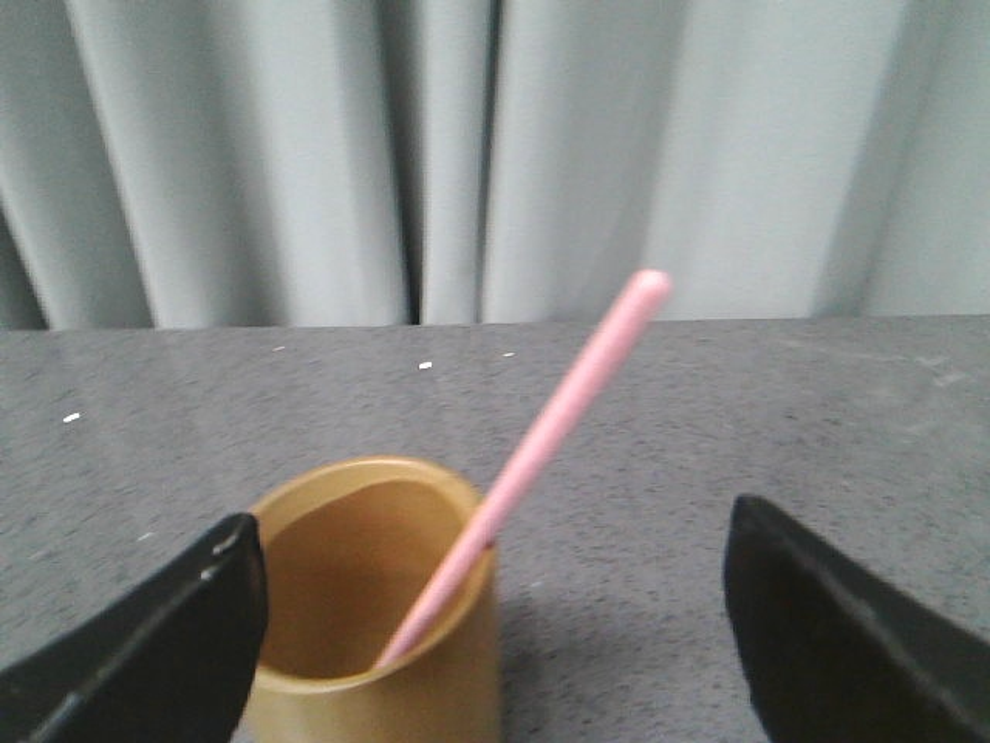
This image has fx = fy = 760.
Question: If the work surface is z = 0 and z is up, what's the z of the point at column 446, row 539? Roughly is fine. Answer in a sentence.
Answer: The point at column 446, row 539 is 110 millimetres above the work surface.

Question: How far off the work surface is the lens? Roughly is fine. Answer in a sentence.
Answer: The camera is 302 millimetres above the work surface.

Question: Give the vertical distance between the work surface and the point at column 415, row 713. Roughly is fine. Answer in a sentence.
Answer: Measured up from the work surface, the point at column 415, row 713 is at 111 millimetres.

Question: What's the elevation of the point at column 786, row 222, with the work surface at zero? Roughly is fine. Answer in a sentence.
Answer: The point at column 786, row 222 is 72 millimetres above the work surface.

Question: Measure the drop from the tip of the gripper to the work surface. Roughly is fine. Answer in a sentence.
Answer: To bring its tips level with the work surface, the hand must descend 209 millimetres.

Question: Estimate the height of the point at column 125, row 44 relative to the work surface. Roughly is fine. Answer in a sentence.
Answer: The point at column 125, row 44 is 199 millimetres above the work surface.

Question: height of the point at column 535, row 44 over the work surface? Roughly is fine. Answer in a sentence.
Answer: Measured up from the work surface, the point at column 535, row 44 is at 195 millimetres.

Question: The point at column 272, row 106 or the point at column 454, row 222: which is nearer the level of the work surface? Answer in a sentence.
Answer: The one that's lower is the point at column 454, row 222.

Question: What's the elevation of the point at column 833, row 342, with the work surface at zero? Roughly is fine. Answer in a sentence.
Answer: Relative to the work surface, the height of the point at column 833, row 342 is 0 millimetres.

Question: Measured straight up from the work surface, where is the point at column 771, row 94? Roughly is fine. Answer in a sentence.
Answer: Relative to the work surface, the height of the point at column 771, row 94 is 156 millimetres.

